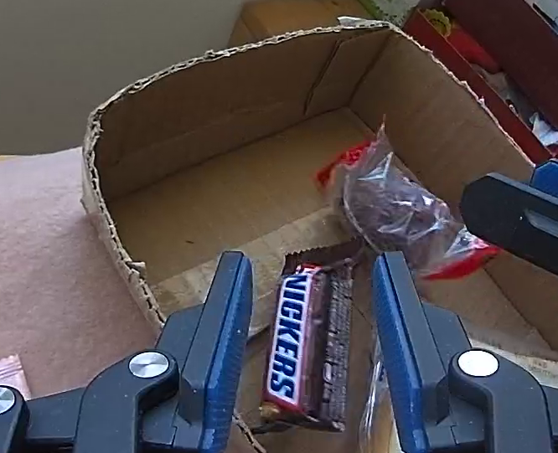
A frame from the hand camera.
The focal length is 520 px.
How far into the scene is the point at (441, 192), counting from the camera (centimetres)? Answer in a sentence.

Seen from the camera, the point at (441, 192) lies at a depth of 26.1cm.

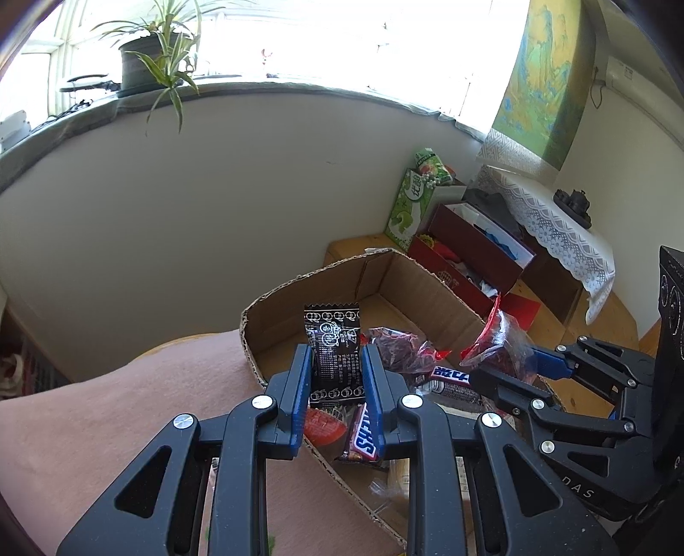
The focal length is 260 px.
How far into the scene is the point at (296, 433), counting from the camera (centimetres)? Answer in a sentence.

Seen from the camera, the point at (296, 433) lies at a depth of 7.2cm.

